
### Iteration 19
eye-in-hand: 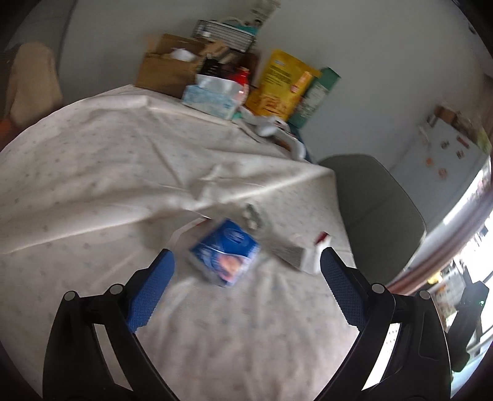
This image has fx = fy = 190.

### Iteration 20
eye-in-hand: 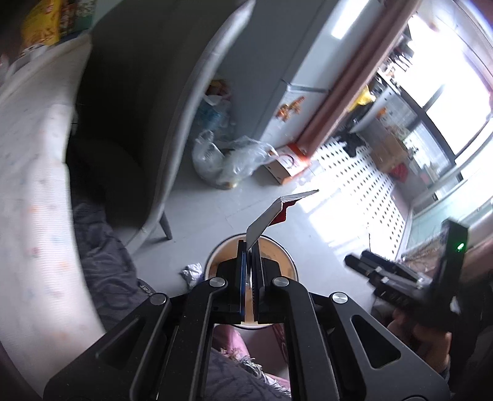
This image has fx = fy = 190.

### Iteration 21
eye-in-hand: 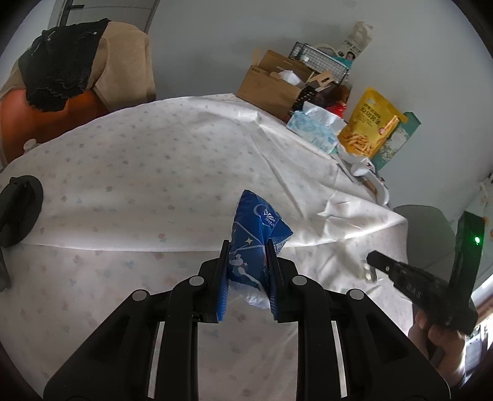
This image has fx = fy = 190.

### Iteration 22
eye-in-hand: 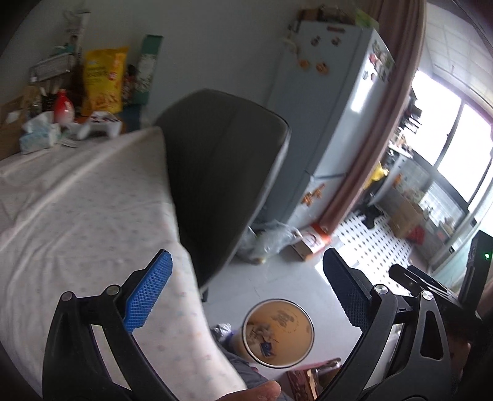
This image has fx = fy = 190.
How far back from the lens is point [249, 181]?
roughly 40.1 centimeters
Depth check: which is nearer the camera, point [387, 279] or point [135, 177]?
point [135, 177]
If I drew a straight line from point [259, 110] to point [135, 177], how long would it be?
roughly 34.7 centimeters
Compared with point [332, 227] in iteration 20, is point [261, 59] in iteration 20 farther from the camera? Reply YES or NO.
NO
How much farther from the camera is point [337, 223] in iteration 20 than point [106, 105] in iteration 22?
66.3 centimeters
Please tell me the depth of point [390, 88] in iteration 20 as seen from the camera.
roughly 138.6 centimeters
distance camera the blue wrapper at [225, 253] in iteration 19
roughly 19.1 centimeters
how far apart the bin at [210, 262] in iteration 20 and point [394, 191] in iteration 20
roughly 242.7 centimeters
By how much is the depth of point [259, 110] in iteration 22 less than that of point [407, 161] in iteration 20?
139.7 centimeters
